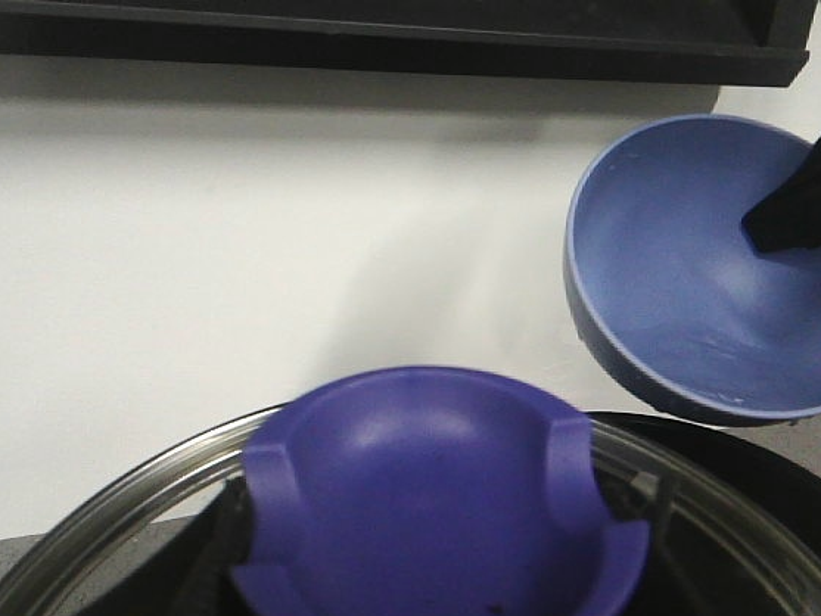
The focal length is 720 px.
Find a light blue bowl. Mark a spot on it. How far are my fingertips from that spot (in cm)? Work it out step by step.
Where the fingertips would meet: pixel (433, 531), depth ≈ 11.6 cm
Light blue bowl: pixel (700, 266), depth ≈ 35.0 cm
Forward = object depth - fingertip depth = 35.0 - 11.6 = 23.4 cm
Right of the fingertips ≈ 12.8 cm
Down from the fingertips ≈ -6.1 cm
Distance = √(forward² + right² + down²) = √(23.4² + 12.8² + (-6.1)²) = 27.4 cm
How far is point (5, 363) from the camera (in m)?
0.445
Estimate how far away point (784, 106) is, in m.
0.561
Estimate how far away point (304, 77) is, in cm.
44.4
